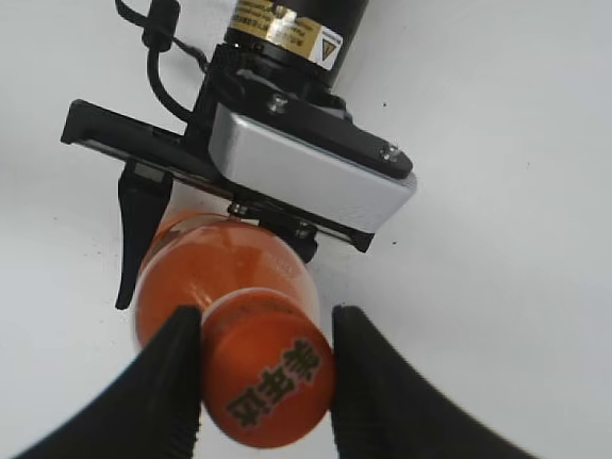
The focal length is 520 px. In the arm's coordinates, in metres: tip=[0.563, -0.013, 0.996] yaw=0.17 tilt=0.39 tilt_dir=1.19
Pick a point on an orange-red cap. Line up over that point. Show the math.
Orange-red cap: at (270, 383)
Going straight down, the gripper lands at: (268, 346)
Gap right in the image ≈ -0.003 m
Gap up in the image ≈ -0.001 m
Image right, in the arm's axes = (cos(yaw), sin(yaw)) = (cos(0.17), sin(0.17)) = (0.986, 0.169)
Image up, in the arm's axes = (-sin(yaw), cos(yaw)) = (-0.169, 0.986)
Move = gap right * image right + gap up * image up = -0.003 * (0.986, 0.169) + (-0.001) * (-0.169, 0.986) = (-0.003, -0.001) m
Goal = tip + move = (0.563, -0.013) + (-0.003, -0.001) = (0.560, -0.014) m
Distance to move = sqrt((-0.003)^2 + (-0.001)^2) = 0.003 m
Lined up before the move (within 0.02 m)? 0.003 < 0.02, so yes
